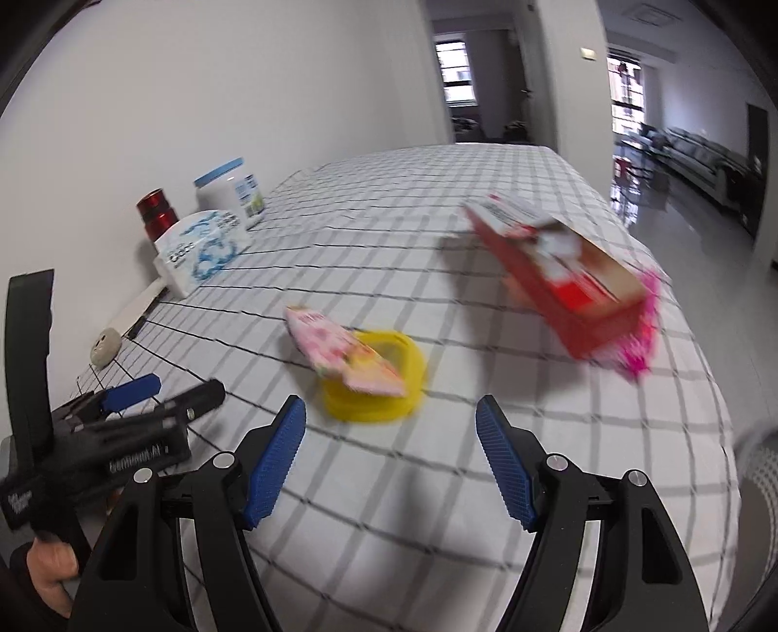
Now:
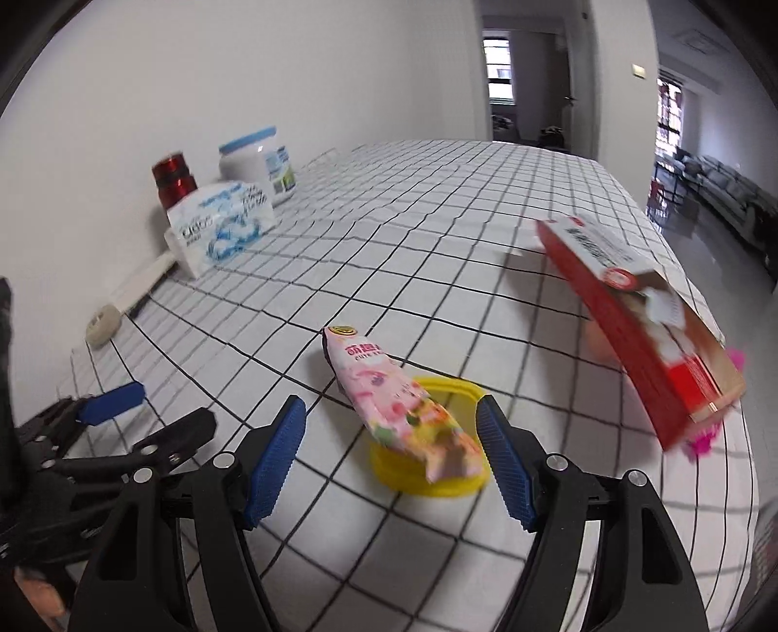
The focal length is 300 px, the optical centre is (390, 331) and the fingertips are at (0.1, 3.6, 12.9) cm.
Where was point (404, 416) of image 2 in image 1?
[340, 356]
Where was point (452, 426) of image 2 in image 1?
[376, 357]
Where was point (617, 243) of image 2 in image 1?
[527, 207]
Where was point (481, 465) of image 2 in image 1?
[405, 389]
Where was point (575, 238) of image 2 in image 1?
[486, 209]
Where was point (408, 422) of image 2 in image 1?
[344, 360]
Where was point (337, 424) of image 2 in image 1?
[300, 381]
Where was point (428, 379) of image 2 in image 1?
[368, 336]
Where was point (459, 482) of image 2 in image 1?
[390, 406]
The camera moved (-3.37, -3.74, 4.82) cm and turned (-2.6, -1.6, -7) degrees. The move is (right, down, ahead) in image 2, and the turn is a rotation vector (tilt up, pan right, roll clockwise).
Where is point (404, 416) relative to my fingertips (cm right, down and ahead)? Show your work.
Same point in image 1: (340, 356)
Lens distortion: small
Corrected for the turn = (340, 356) rotated by (2.6, 1.6, 7) degrees = (347, 337)
Parallax in y = 337 - 416 = -79 px
Pixels from centre = 337 - 331 = 6 px
Depth = (focal length × move down - pixels from centre × move ahead) / parallax = (300 × (-3.74) - 6 × 4.82) / (-79) = (-1122 - 28.92) / (-79) = -1150.92 / (-79) = 14.6 cm
Right of the camera = (x - centre x) × depth / focal length = (404 - 390) × 14.6 / 300 = 0.7 cm
Down from the camera = (y - centre y) × depth / focal length = (416 - 331) × 14.6 / 300 = 4.1 cm
From the fingertips = (right, down, depth) - fingertips = (0.7, 4.1, 14.6) - (0.1, 3.6, 12.9) = (0.6, 0.5, 1.7) cm
Between the fingers? maybe
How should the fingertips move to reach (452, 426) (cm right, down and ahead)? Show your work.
Same point in image 1: (376, 357)
Lens distortion: small
Corrected for the turn = (376, 357) rotated by (2.6, 1.6, 7) degrees = (382, 342)
Parallax in y = 342 - 426 = -84 px
Pixels from centre = 342 - 331 = 11 px
Depth = (focal length × move down - pixels from centre × move ahead) / parallax = (300 × (-3.74) - 11 × 4.82) / (-84) = (-1122 - 53.02) / (-84) = -1175.02 / (-84) = 14.0 cm
Right of the camera ≈ 3.1 cm
Down from the camera ≈ 4.6 cm
From the fingertips = (right, down, depth) - fingertips = (3.1, 4.6, 14.0) - (0.1, 3.6, 12.9) = (3.0, 1.0, 1.1) cm
Between the fingers? maybe
